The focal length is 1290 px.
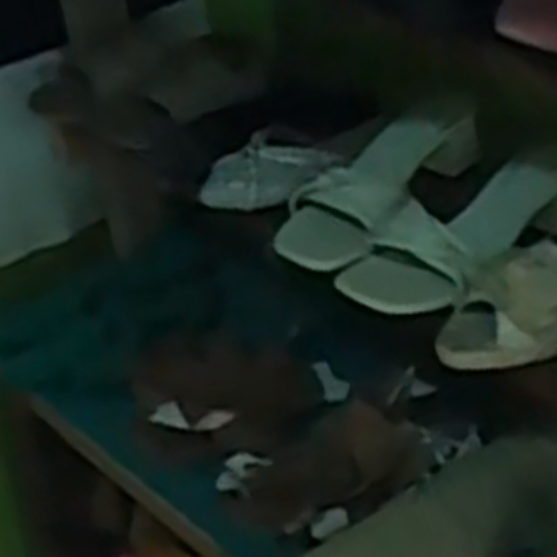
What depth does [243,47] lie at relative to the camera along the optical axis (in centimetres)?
120.8

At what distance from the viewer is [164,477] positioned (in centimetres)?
126.1

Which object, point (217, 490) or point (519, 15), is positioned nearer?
point (519, 15)

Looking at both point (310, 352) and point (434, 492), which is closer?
point (434, 492)

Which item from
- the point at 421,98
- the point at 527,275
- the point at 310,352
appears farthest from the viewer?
the point at 310,352

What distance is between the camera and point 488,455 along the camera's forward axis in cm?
109.3

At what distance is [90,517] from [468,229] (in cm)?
67.5

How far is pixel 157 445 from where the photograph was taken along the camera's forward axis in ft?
4.170

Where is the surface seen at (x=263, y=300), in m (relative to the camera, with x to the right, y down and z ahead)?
(-0.015, 0.022, 1.348)

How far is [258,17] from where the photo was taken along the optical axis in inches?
44.10

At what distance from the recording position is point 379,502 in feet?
3.681

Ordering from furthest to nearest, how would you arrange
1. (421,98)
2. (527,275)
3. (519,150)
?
1. (421,98)
2. (519,150)
3. (527,275)

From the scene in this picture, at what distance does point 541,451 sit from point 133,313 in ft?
1.709

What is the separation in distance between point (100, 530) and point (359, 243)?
2.102ft

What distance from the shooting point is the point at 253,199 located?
1090 millimetres

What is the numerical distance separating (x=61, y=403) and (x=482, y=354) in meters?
0.595

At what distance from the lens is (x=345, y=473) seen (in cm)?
115.5

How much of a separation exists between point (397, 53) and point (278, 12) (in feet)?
0.377

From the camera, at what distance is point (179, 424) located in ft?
4.160

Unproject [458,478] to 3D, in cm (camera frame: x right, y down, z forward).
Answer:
(15.1, 16.7, 108.5)

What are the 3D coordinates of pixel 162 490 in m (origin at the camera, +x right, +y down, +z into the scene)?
(-0.108, 0.199, 1.253)

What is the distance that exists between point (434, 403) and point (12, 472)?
52.4 centimetres
